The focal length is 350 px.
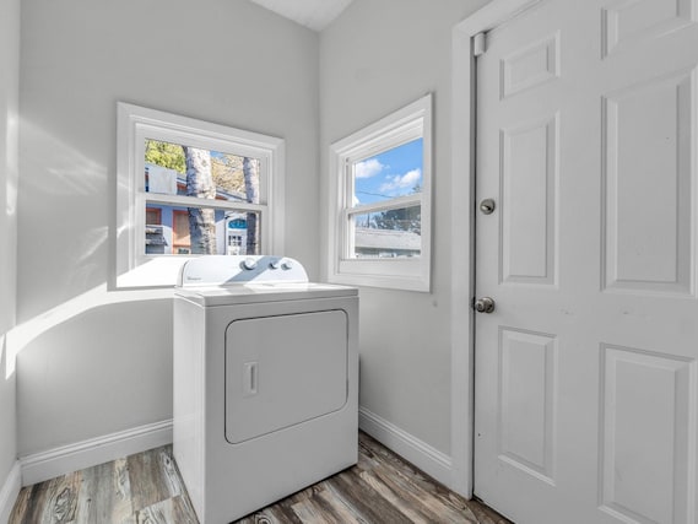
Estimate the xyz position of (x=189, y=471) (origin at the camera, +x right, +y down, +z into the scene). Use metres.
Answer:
(-0.70, 0.92, 1.57)

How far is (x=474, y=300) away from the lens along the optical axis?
60.5 inches

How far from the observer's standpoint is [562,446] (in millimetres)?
1234

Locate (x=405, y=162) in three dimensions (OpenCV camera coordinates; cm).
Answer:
(33, -58, 205)

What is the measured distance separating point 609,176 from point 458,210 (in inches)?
22.6

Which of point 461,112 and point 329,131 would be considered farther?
point 329,131

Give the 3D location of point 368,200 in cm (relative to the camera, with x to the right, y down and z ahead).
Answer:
(13, -40, 232)

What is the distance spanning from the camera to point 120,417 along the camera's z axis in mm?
1910

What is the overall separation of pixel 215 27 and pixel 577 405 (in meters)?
2.71

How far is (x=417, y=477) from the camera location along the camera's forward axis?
1700 millimetres

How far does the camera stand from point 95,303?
1.85 metres

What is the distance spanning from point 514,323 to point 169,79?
2231 millimetres

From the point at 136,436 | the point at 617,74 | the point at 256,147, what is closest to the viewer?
the point at 617,74

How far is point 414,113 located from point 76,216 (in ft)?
5.85

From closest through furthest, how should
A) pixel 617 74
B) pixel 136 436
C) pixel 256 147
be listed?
pixel 617 74
pixel 136 436
pixel 256 147

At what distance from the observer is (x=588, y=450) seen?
1162mm

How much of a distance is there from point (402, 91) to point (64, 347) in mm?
2159

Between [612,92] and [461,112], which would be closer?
[612,92]

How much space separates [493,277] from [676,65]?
0.86 metres

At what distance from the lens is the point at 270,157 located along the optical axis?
246 centimetres

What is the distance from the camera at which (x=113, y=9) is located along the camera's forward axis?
190cm

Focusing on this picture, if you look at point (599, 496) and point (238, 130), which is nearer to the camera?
point (599, 496)

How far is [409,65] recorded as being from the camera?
1.84 meters
